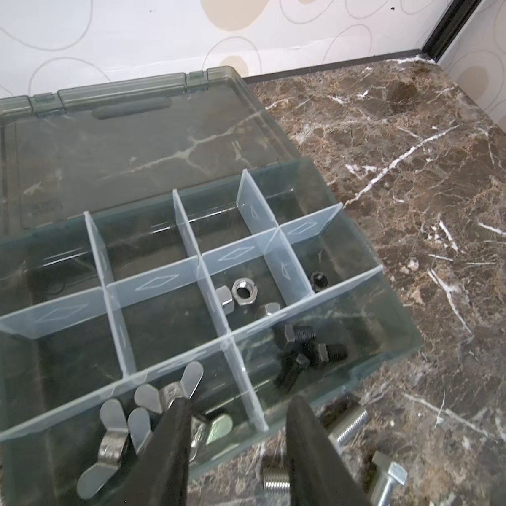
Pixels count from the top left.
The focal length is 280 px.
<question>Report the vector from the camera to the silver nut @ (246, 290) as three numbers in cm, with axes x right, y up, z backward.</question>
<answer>(0.7, -3.6, -27.5)</answer>
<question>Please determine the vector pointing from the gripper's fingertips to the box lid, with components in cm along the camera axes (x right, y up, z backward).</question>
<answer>(-16.8, 16.1, -23.0)</answer>
